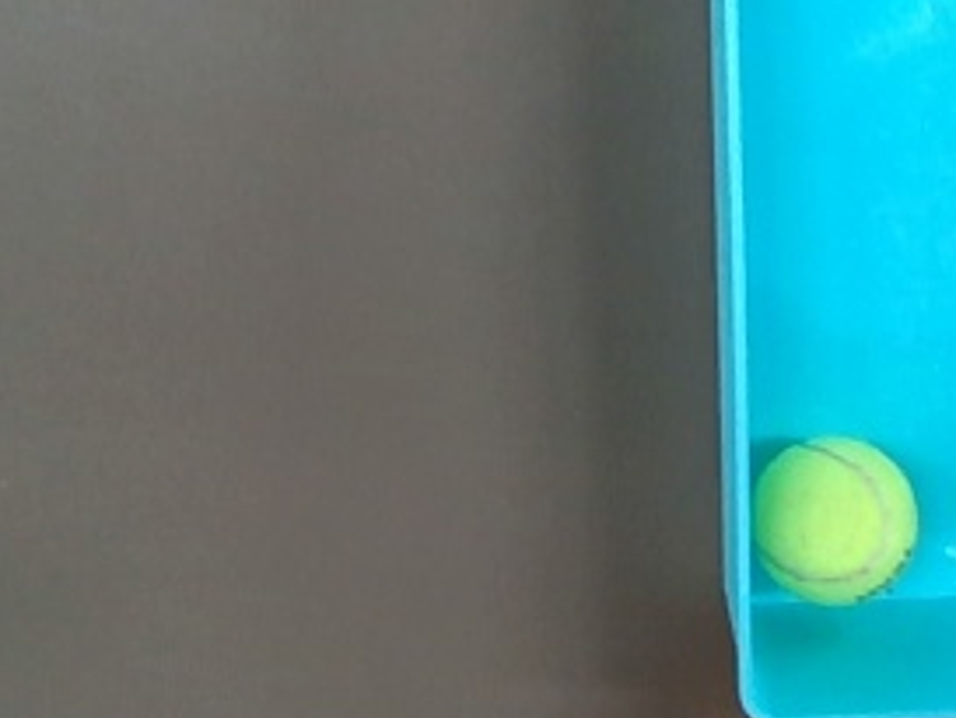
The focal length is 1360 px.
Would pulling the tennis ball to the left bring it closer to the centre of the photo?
yes
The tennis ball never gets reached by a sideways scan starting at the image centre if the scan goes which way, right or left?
left
